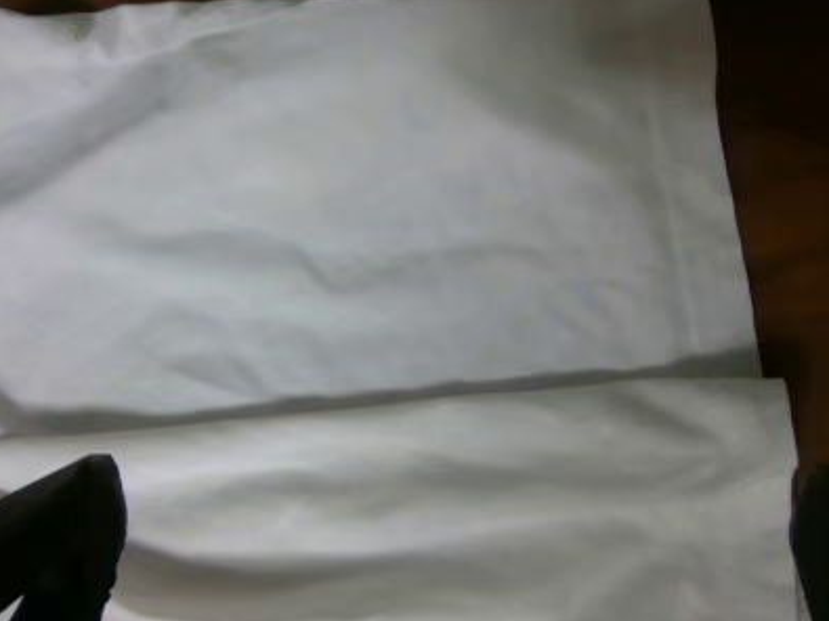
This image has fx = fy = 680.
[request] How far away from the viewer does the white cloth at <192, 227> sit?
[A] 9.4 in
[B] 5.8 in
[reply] A
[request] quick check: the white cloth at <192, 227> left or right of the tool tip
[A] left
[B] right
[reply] A
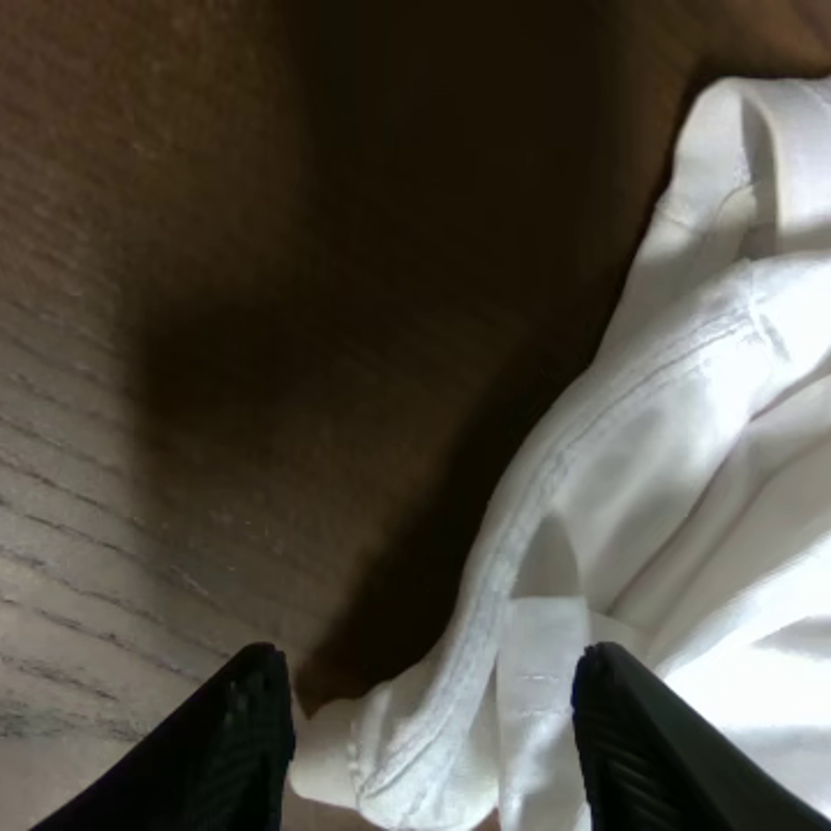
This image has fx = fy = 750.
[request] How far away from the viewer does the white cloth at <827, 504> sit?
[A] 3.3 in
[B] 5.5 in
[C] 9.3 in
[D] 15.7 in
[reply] B
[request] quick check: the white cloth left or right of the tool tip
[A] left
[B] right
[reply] B
